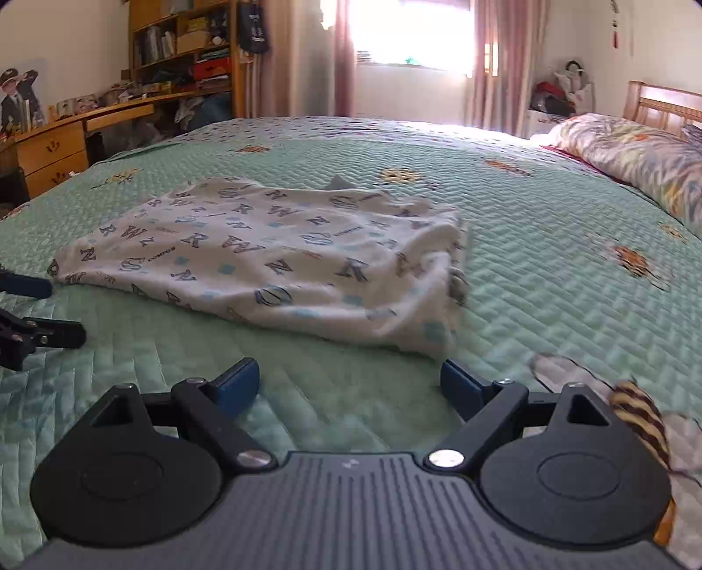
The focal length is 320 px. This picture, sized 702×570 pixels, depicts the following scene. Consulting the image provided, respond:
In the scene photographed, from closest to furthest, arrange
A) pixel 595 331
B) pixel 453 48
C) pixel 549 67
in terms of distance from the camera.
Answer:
pixel 595 331, pixel 549 67, pixel 453 48

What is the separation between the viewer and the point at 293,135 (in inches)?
37.40

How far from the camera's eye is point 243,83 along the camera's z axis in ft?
6.204

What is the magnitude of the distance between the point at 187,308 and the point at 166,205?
224 millimetres

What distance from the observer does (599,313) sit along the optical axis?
204 millimetres

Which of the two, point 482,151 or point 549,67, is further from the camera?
point 549,67

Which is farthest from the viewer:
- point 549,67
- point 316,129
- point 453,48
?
point 453,48

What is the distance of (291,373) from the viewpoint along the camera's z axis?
15.8 cm

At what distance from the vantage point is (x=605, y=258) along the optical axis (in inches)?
11.56

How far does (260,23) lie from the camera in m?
1.697

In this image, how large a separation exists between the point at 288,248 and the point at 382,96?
231.2 centimetres

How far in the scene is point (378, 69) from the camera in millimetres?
2009

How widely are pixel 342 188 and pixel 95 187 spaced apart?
0.567m

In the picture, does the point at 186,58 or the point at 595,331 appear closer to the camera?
the point at 595,331

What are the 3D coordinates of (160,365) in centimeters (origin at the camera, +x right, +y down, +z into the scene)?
(-10.6, 4.4, 15.6)

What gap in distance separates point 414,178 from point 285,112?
1.986 metres

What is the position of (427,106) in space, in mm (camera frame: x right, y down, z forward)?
(548, -1316, 2112)

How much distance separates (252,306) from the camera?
7.43 inches

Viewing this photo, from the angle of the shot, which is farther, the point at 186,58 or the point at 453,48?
the point at 453,48

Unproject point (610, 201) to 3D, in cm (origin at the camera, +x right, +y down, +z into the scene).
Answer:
(54.5, -17.9, 51.6)

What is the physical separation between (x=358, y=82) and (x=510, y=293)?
93.27 inches

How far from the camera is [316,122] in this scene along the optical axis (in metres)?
1.299

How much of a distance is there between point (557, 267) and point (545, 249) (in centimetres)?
3.8
